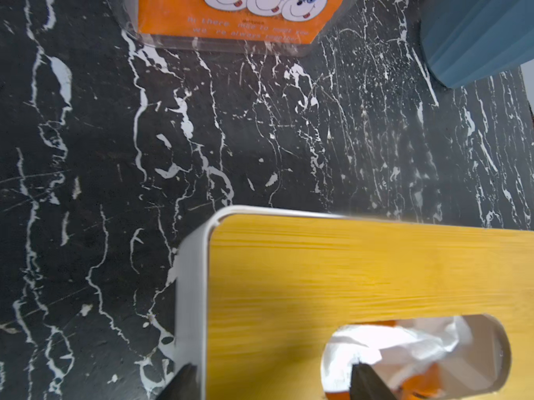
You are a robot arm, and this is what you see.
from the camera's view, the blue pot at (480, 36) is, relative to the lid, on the right.
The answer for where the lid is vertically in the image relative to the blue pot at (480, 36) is down.
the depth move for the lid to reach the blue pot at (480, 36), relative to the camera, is farther
